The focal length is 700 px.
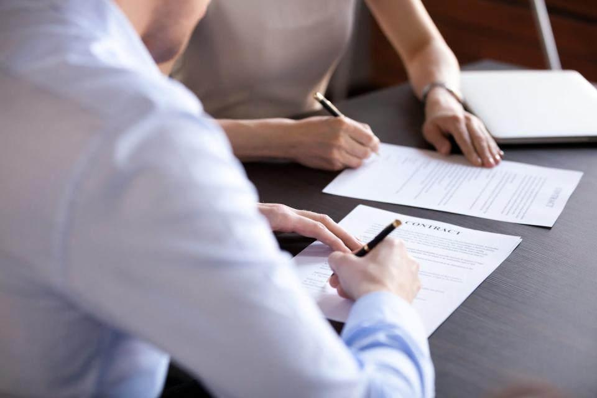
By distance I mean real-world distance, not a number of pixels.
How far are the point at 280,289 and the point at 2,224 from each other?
251 millimetres

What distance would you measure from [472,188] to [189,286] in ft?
2.49

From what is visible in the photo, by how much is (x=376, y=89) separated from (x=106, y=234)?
3.72 metres

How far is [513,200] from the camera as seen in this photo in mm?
1169

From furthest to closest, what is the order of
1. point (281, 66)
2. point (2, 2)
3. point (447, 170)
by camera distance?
point (281, 66), point (447, 170), point (2, 2)

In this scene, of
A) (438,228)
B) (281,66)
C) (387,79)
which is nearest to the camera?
(438,228)

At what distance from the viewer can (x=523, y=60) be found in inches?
137

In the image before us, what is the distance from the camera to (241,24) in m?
1.65

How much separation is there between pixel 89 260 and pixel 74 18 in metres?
0.24

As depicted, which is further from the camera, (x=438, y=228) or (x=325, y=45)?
(x=325, y=45)

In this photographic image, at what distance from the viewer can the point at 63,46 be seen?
635 mm

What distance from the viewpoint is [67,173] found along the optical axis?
0.57 metres

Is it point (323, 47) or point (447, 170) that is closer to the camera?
point (447, 170)

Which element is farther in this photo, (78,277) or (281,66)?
(281,66)

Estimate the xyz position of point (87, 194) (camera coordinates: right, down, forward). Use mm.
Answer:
(-168, -4, 560)

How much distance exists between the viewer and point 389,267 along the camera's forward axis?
33.9 inches

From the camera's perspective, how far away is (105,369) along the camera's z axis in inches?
27.6

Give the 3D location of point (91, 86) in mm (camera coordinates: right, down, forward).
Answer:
(-176, -95, 596)

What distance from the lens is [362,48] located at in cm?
416

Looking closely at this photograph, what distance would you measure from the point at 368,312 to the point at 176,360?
0.25 meters

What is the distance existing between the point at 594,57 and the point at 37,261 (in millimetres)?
3122

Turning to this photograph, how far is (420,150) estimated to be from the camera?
137 cm

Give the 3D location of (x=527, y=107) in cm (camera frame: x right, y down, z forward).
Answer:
(48, -19, 146)
